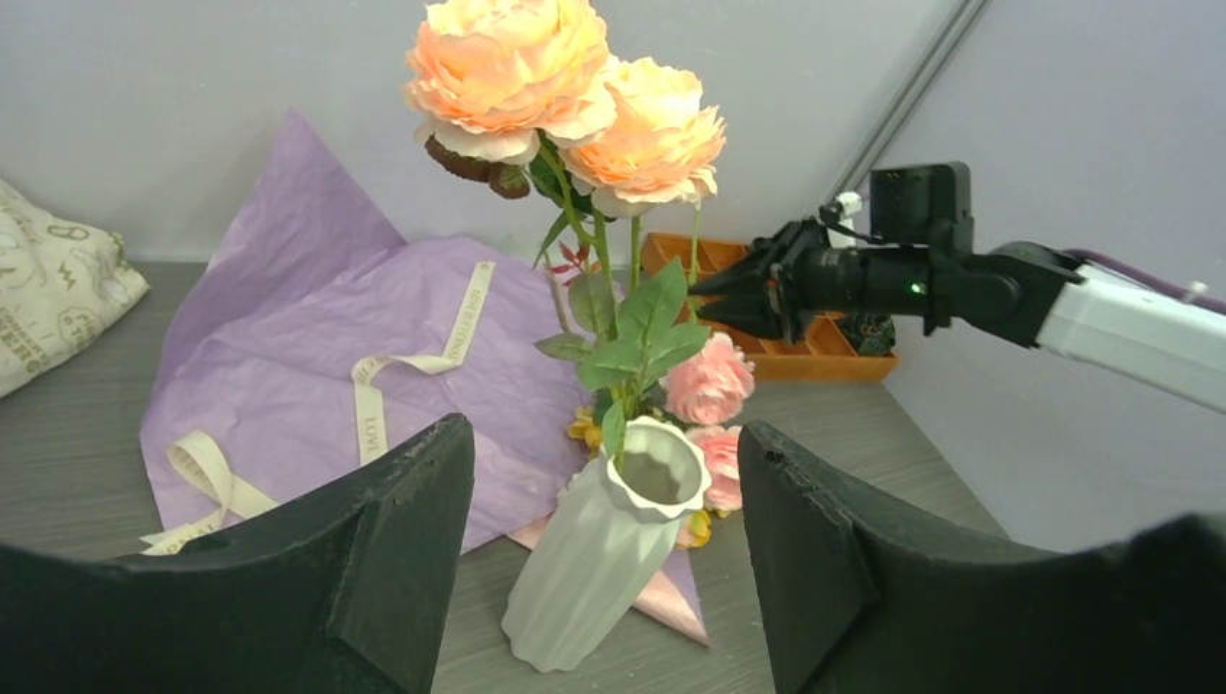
grip width for the vase located at x=597, y=557: 74 mm.
nearer of the orange compartment tray located at x=814, y=360 and the purple paper located at x=321, y=295: The purple paper.
the purple paper located at x=321, y=295 to the cream ribbon located at x=193, y=454 straight line: 235 mm.
